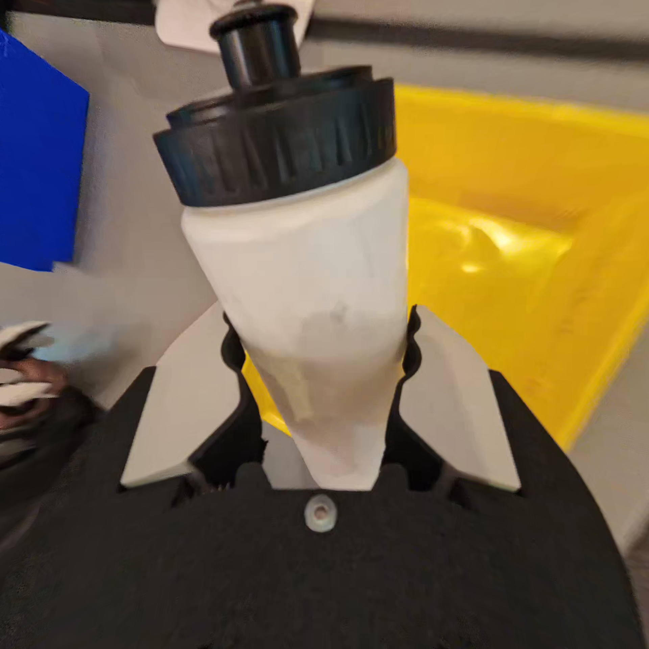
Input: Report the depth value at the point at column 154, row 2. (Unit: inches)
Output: Somewhere near 14.1 inches.
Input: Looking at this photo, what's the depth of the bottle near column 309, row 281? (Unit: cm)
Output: It's 7.2 centimeters away.
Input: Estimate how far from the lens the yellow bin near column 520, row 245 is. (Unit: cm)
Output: 23.6 centimeters or so.
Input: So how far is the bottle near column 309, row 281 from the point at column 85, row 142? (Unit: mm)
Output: Roughly 586 millimeters.
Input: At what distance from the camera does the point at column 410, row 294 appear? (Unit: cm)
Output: 27.2 centimeters from the camera.
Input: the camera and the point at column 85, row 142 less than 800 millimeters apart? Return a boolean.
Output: true
